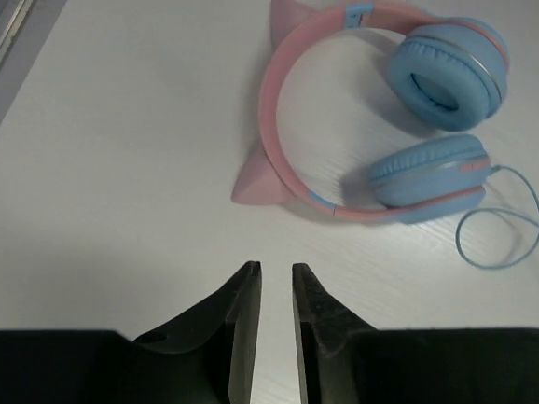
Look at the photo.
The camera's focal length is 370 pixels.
For the cat ear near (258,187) to end up at the pink headband, does it shift right or left?
Right.
To reach the cat ear, does the headphones need to go left or right, judging by the image?
Left.
i'm wondering: would 0.22 metres forward leave the fingertips short of the cat ear? Write 1 for yes and 0 for no.
0
For moving the headphones to the cat ear, state the direction in the image: up or down.
Down.
